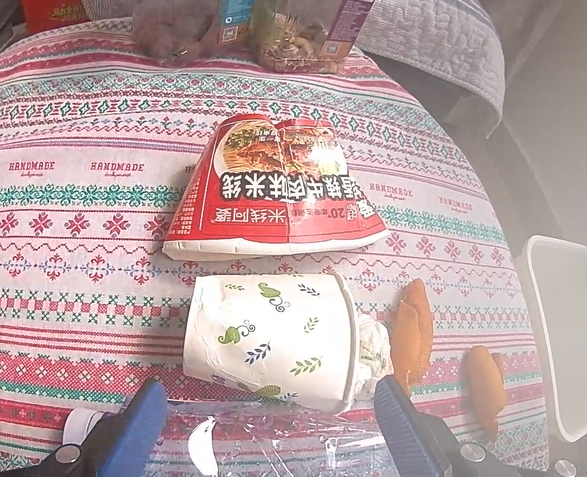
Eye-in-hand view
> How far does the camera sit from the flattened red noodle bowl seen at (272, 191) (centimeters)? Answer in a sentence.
The range from the camera to the flattened red noodle bowl seen at (272, 191) is 19.6 centimeters.
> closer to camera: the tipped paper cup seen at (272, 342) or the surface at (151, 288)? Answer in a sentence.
The nearer to the camera, of the tipped paper cup seen at (272, 342) and the surface at (151, 288), is the tipped paper cup seen at (272, 342).
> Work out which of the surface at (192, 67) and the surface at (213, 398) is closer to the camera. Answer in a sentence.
From the camera's viewpoint, the closer of the surface at (192, 67) and the surface at (213, 398) is the surface at (213, 398).
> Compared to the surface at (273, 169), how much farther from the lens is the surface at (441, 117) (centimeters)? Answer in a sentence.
From the viewpoint, the surface at (441, 117) is farther than the surface at (273, 169) by approximately 34.5 centimeters.
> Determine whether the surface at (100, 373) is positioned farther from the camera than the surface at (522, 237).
no
